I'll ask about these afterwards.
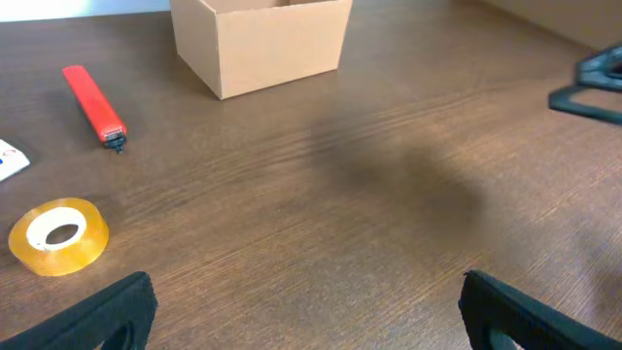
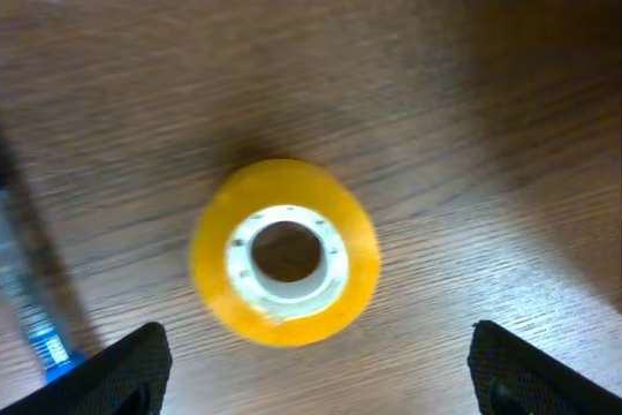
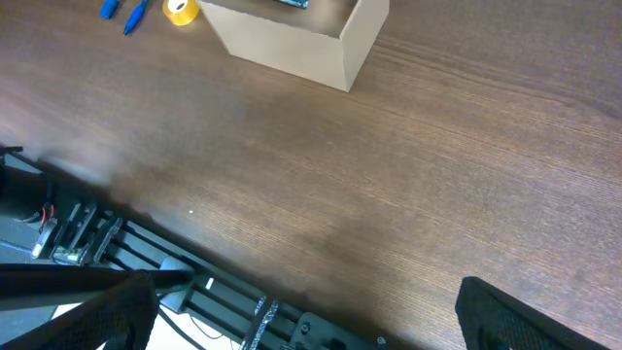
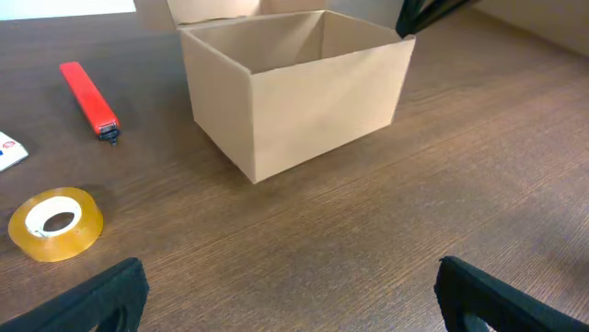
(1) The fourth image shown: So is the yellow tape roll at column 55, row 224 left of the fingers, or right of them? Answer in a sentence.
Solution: Compared with the jaws, the yellow tape roll at column 55, row 224 is off to the left.
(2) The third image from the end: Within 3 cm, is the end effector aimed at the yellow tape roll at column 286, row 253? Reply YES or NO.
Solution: YES
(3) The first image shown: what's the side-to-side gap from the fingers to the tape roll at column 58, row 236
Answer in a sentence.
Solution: The off-center distance of the tape roll at column 58, row 236 from the gripper centerline is 19.0 cm left.
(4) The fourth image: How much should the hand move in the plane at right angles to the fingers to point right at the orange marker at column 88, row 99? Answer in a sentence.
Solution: Depth aside, aligning with the orange marker at column 88, row 99 needs a move of 20.3 cm left and 0.4 cm up.
